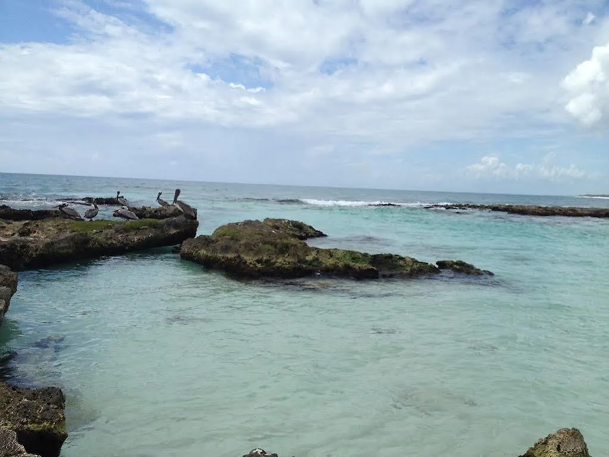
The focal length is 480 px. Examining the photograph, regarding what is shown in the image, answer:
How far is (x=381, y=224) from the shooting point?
26344mm

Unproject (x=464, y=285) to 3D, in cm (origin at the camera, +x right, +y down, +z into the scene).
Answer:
(328, 116, 980)

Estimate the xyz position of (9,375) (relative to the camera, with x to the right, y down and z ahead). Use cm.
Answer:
(-292, 145, 472)

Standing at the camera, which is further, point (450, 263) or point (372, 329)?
point (450, 263)

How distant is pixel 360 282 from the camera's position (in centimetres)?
964

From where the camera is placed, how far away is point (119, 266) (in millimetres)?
10570

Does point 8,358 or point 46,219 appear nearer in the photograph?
point 8,358

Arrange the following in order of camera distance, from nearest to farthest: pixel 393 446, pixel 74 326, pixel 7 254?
pixel 393 446 → pixel 74 326 → pixel 7 254

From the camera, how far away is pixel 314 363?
5.27 metres

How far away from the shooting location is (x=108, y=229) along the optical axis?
11.9 metres

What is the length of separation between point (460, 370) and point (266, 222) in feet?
42.5

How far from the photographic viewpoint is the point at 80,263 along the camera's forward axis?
35.0ft

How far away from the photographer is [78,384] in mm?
4613

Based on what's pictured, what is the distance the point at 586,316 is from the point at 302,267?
5.12m

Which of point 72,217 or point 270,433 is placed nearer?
point 270,433

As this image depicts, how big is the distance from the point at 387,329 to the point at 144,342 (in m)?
3.20

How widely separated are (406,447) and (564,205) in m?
78.1

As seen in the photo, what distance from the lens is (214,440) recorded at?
3.75m

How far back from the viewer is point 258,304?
7.67m

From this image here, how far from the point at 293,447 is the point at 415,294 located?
5557 mm

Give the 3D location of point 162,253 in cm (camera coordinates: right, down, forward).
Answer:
(-371, 65, 1251)

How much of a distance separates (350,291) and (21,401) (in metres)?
6.13

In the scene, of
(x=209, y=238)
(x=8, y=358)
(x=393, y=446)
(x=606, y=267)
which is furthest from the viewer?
(x=606, y=267)
